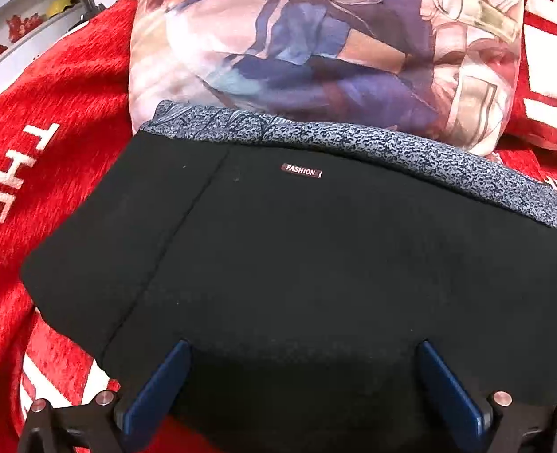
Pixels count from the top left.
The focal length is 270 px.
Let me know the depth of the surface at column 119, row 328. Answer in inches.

4.5

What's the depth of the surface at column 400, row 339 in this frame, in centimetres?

9.9

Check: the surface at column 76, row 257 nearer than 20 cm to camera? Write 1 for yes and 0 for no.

1

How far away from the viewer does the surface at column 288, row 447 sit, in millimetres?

81

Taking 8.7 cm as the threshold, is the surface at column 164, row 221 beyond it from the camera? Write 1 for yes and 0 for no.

1

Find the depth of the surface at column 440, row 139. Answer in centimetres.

16.6

